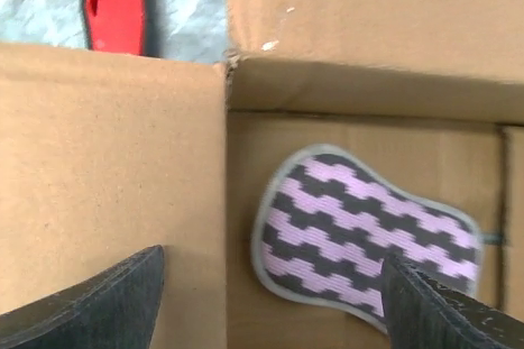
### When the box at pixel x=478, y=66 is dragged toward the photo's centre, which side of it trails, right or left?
Right.

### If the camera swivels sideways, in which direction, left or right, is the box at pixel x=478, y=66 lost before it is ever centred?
Left.

